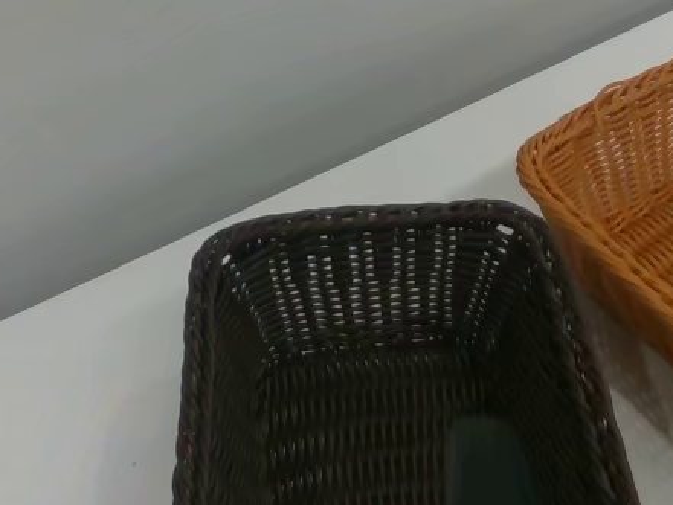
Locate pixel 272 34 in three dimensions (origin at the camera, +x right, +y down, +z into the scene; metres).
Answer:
(-0.045, -0.154, 0.665)

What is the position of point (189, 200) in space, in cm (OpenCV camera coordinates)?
(-11.6, -4.1, 73.8)

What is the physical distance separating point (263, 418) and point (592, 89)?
38.7 cm

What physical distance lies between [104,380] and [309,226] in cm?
17.9

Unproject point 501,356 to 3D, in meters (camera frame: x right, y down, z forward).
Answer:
(0.098, 0.062, 0.554)

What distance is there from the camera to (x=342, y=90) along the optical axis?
741 mm

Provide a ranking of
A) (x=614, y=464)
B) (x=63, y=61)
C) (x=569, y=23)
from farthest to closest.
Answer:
(x=569, y=23)
(x=63, y=61)
(x=614, y=464)

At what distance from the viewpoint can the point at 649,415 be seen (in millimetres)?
545

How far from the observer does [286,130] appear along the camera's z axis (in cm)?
74.0

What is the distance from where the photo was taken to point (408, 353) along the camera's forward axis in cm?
58.0

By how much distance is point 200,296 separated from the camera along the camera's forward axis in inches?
19.93

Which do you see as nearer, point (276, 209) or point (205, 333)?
point (205, 333)

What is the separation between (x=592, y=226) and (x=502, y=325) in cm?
7.7

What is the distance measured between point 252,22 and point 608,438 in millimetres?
374

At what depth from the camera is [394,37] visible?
72.8 cm

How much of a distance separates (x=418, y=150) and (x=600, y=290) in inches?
7.84

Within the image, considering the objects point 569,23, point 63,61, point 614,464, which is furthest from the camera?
point 569,23

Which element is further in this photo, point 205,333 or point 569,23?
point 569,23

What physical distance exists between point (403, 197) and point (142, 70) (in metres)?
0.204

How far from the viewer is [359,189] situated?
0.697 metres

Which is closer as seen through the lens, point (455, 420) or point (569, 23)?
point (455, 420)

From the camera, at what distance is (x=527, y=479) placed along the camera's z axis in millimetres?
499

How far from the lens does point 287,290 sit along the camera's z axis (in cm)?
56.1
